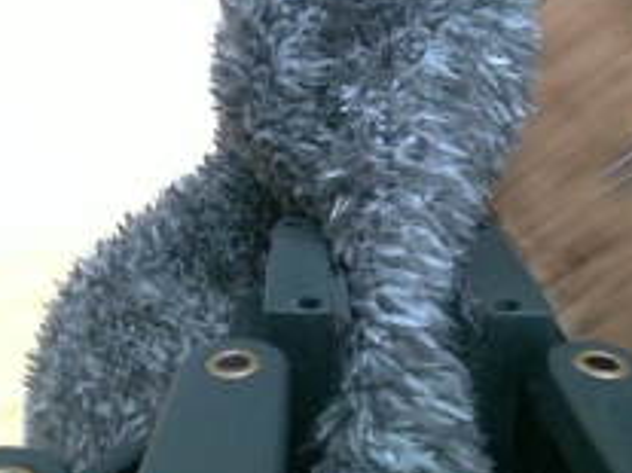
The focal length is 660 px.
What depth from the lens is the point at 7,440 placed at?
20.3cm

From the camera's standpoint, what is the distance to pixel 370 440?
0.251ft

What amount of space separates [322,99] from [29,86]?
256 millimetres

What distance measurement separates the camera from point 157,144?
0.985 feet

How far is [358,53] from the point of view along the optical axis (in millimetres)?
106

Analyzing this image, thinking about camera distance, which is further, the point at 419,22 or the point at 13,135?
the point at 13,135

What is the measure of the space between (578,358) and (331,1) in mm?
65

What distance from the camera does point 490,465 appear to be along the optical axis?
79mm

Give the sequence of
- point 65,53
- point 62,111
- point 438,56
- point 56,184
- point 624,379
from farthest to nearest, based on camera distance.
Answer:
1. point 65,53
2. point 62,111
3. point 56,184
4. point 438,56
5. point 624,379

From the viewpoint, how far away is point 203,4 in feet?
1.253

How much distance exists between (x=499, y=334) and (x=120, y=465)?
0.155 ft

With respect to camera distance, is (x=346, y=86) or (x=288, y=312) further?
(x=346, y=86)

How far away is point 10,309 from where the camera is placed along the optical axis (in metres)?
0.235

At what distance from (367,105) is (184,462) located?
62 mm

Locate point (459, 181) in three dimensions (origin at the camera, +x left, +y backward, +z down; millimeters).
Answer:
(-21, -97, -8)

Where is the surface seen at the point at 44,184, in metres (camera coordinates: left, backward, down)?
(0.112, -0.277, -0.021)

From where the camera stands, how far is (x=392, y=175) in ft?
0.315

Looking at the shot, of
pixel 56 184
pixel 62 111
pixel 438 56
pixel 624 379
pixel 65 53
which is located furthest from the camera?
pixel 65 53

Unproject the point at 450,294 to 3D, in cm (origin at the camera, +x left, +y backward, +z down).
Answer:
(-1.8, -8.9, 0.8)

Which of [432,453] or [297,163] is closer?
[432,453]

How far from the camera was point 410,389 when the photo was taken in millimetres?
80

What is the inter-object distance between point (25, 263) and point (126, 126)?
8.6 centimetres
